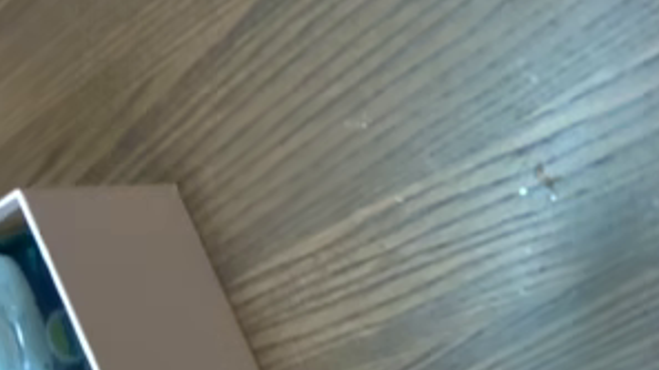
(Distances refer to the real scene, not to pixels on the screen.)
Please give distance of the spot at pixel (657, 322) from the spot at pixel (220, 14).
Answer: approximately 0.256 metres
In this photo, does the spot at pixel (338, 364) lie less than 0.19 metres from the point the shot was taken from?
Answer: no
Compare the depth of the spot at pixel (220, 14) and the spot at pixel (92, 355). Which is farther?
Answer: the spot at pixel (220, 14)
